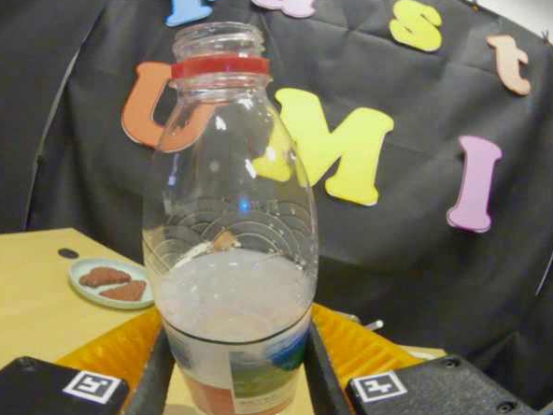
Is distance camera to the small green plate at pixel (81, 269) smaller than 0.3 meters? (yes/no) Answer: No
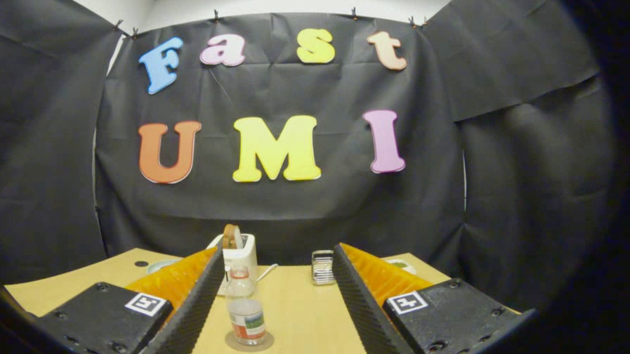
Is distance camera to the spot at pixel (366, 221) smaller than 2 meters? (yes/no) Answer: Yes
